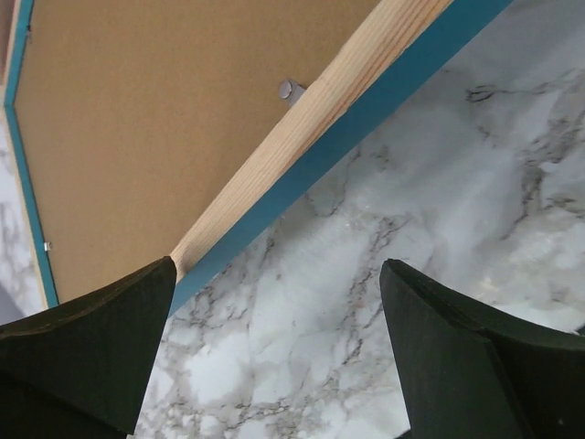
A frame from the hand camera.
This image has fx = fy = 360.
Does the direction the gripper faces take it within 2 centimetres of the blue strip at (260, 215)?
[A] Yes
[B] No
[B] No
